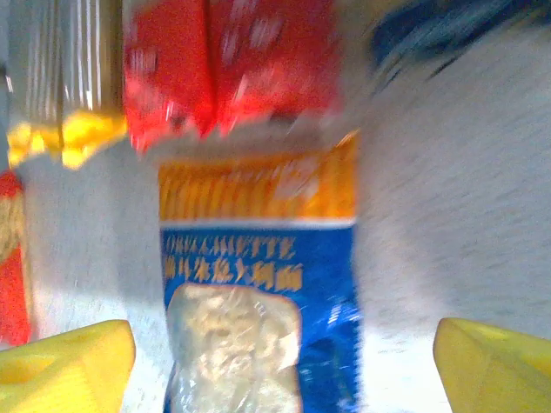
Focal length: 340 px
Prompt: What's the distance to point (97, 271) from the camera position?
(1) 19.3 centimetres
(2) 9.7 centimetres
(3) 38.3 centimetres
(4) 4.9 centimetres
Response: (3) 38.3 centimetres

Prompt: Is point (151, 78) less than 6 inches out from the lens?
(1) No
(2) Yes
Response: (1) No

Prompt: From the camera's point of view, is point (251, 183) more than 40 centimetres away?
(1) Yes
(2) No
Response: (2) No

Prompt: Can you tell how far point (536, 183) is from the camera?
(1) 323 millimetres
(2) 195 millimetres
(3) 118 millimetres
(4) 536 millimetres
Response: (2) 195 millimetres

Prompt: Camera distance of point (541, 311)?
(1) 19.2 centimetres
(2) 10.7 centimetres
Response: (1) 19.2 centimetres

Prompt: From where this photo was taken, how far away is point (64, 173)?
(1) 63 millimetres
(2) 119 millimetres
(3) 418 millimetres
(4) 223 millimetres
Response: (3) 418 millimetres

